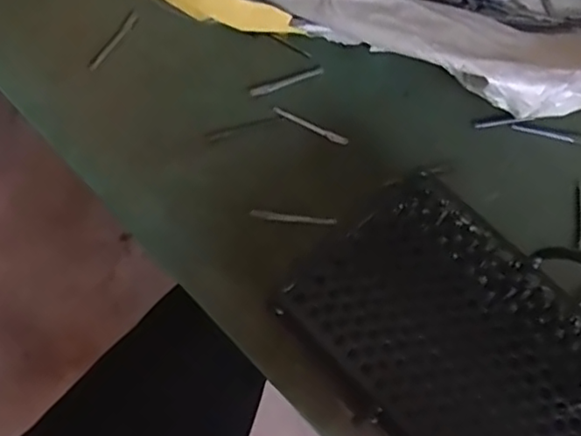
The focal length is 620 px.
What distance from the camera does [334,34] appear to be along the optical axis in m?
0.542

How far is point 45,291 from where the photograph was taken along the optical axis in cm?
106.5

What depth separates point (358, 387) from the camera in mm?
381

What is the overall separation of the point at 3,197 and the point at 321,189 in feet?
2.594

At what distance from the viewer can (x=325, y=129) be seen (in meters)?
0.516

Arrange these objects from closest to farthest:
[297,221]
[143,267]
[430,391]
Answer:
[430,391] < [297,221] < [143,267]

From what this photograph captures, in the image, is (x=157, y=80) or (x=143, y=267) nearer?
(x=157, y=80)

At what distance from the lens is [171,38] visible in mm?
541

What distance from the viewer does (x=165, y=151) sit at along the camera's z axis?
50.3 centimetres

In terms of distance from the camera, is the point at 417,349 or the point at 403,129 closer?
the point at 417,349

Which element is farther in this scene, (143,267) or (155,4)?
(143,267)

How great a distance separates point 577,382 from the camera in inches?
14.73

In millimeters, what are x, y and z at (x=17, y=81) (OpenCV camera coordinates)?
(-229, -114, 513)

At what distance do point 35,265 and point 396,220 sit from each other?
2.726ft

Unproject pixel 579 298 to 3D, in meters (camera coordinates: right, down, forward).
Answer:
(0.217, 0.060, 0.473)

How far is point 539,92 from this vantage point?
1.559 ft

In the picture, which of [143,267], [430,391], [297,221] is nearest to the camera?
[430,391]

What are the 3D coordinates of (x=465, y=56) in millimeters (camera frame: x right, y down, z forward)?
(135, -124, 481)

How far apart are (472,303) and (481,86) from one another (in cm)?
18.3

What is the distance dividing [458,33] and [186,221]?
0.261m

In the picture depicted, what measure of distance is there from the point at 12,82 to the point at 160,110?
0.126m

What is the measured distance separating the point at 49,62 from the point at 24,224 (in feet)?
2.012

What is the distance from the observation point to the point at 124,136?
19.92 inches
